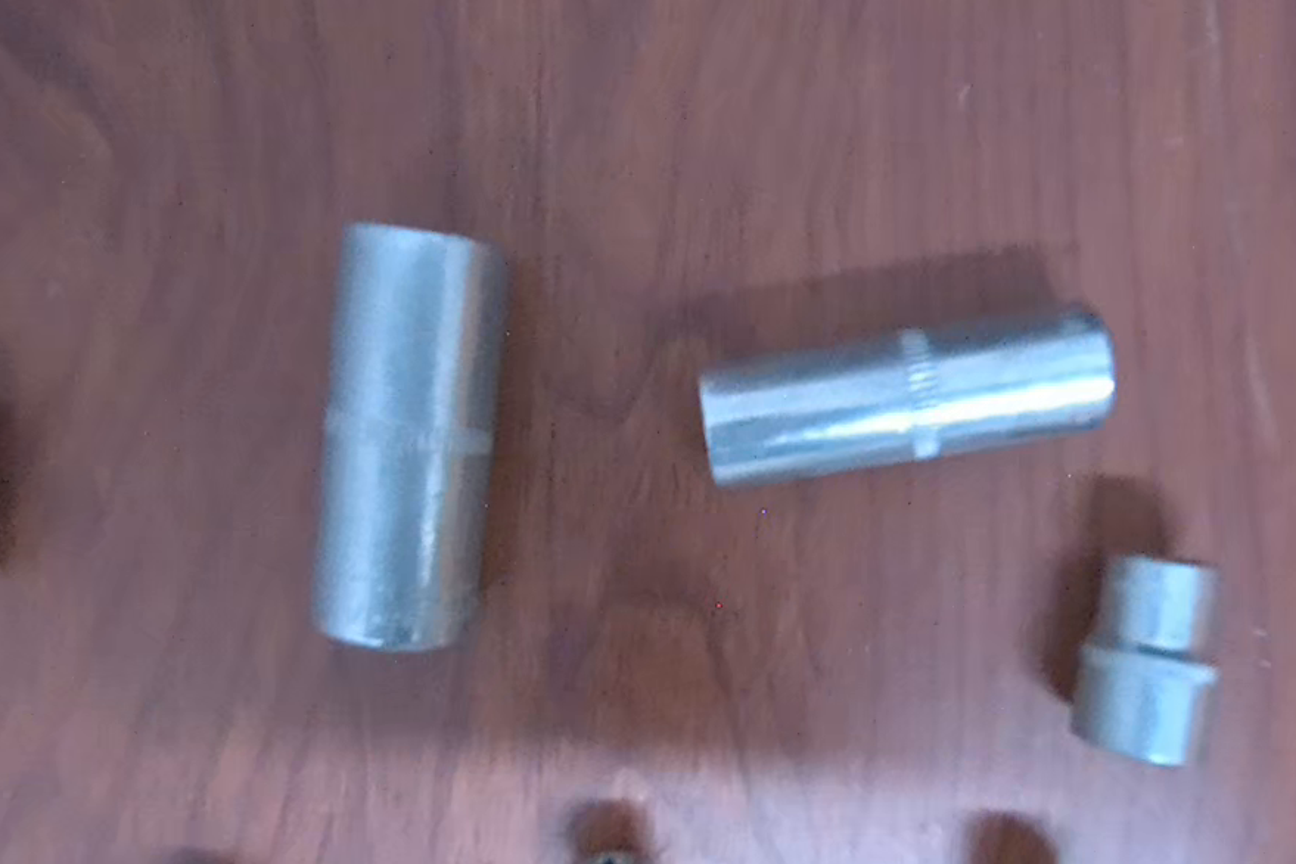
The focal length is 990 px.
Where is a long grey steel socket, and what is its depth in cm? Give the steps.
Location: (425, 285)
Opposite edges: (386, 650), (429, 232)
Span in pixels = sqrt((429 - 386)^2 + (650 - 232)^2) = 420 px
Actual span: about 4.6 cm
Depth = focal length * actual span / span in pixels = 990 * 4.6 / 420 = 10.8 cm
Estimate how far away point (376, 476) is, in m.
0.12
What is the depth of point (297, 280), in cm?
13.0
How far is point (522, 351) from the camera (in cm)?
13.0
